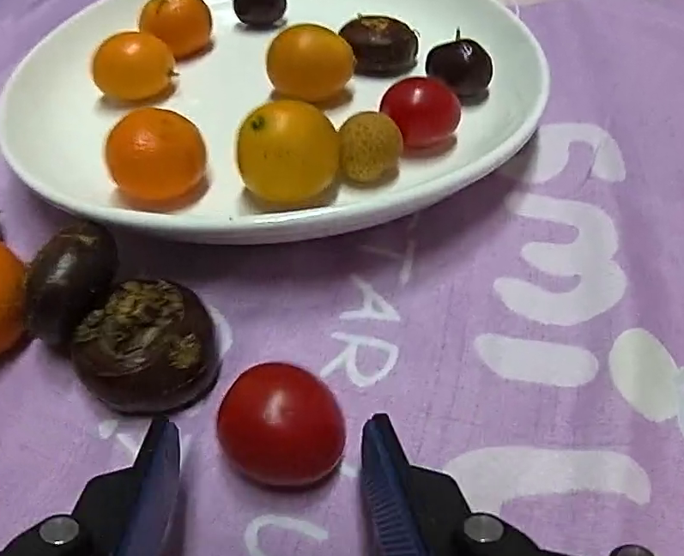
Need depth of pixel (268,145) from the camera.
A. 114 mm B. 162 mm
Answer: B
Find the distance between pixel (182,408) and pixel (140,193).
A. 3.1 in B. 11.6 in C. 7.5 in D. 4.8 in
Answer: A
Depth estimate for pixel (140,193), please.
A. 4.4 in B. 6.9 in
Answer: B
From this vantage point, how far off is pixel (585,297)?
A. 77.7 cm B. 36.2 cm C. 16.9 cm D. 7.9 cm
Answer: C
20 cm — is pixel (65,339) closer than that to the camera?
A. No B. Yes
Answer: B
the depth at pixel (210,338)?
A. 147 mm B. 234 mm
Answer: A
